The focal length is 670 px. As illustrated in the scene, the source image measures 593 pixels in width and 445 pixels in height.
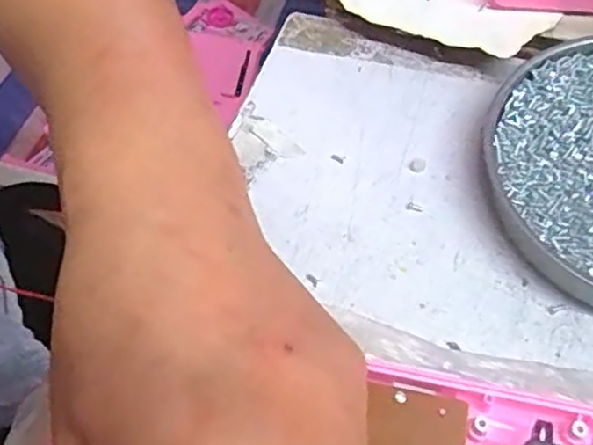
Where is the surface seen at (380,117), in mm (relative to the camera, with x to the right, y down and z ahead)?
(42, -52, 327)

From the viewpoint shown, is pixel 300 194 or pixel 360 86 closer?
pixel 300 194

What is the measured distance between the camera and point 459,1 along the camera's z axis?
1.104 feet

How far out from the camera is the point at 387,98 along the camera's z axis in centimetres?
33.2

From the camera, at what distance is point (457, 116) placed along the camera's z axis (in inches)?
12.62

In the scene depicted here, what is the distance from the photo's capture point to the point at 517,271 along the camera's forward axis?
27.6 cm

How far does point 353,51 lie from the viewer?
347 mm

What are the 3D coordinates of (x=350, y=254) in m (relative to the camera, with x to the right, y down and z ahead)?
(0.024, 0.013, 0.290)

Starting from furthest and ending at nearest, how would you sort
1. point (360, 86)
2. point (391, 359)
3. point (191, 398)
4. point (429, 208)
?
point (360, 86) → point (429, 208) → point (391, 359) → point (191, 398)

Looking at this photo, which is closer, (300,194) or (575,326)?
(575,326)

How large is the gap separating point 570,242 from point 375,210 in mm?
81

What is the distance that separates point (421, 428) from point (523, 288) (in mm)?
87

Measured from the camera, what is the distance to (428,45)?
13.18 inches

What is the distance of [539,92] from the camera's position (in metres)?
0.30

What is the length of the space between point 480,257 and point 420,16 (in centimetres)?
13.3

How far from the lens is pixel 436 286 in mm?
278

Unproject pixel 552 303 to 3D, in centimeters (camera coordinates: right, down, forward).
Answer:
(10.1, 3.2, 26.8)

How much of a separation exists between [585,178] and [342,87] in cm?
12.4

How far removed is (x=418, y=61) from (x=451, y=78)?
19 mm

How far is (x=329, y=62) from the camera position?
345mm

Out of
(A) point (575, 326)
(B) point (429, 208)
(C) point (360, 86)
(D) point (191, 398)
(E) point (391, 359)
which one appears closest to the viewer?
(D) point (191, 398)

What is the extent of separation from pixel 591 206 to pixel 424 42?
11.7 centimetres

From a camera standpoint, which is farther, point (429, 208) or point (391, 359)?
point (429, 208)
